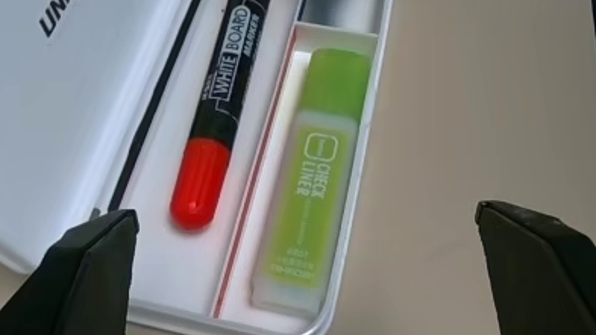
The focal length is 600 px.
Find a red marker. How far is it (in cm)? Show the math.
Location: (207, 156)
Opposite edges: (200, 96), (241, 106)
Size in pixels = √((241 − 200)² + (106 − 96)²) = 42 px
Real size ≈ 1.6 cm
Depth = focal length × real size ÷ size in pixels = 600 × 1.6 ÷ 42 = 22.9 cm
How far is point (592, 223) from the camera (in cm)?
22.5
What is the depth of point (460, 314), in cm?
20.7
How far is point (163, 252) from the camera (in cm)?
21.3
